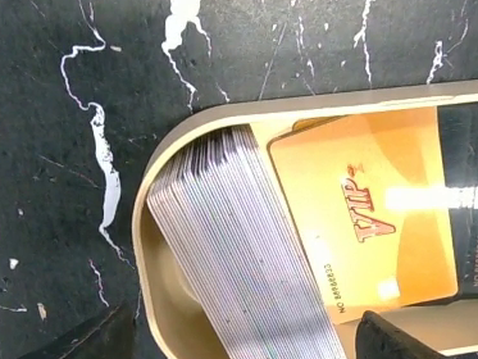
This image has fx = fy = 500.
Does the gold card @ column 378, row 246 sit on the left-hand side of the gripper in this picture?

no

If the gripper moves 7 centimeters in the direction it points, is it still short of the gold card @ column 378, row 246, or not?

no

